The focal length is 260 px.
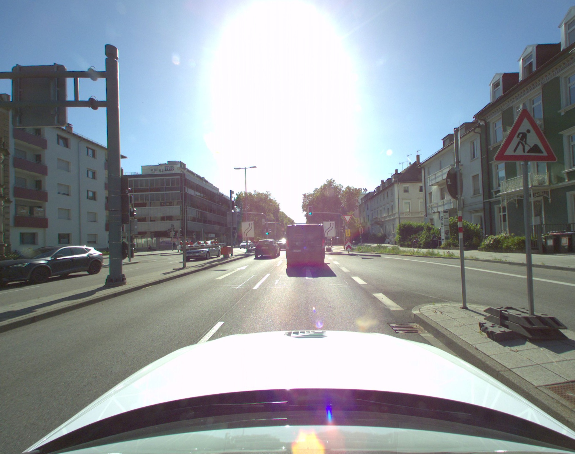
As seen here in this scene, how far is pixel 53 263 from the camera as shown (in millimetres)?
11528

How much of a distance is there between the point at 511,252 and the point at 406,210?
33784 mm

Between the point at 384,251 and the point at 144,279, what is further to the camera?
the point at 384,251

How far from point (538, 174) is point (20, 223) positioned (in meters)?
43.6

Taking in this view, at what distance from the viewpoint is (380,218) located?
55.1 meters

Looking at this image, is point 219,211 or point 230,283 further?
point 219,211

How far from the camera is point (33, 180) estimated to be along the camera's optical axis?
2857 cm

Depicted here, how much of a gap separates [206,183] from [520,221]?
246 feet

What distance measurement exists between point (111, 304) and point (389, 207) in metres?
51.4

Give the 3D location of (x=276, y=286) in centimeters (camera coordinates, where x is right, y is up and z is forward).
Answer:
(-32, -179, 771)

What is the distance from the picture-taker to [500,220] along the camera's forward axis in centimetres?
2133

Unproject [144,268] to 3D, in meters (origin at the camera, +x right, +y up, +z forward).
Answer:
(-8.62, -2.50, 16.02)

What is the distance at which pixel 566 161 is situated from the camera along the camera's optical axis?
1543cm

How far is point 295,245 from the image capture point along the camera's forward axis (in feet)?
41.7

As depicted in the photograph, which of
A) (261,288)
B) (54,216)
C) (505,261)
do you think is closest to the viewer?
(261,288)

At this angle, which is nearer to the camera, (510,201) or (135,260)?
(510,201)

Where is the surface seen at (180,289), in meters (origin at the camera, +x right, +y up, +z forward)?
(-3.26, -1.91, 8.01)

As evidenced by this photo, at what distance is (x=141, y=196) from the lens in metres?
58.9

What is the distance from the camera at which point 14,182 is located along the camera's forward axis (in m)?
25.6

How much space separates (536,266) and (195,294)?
12177 mm

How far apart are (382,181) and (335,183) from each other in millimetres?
14243

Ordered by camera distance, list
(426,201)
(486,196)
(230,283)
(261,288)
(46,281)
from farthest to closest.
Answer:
(426,201), (486,196), (46,281), (230,283), (261,288)

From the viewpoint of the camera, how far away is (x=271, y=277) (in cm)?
958
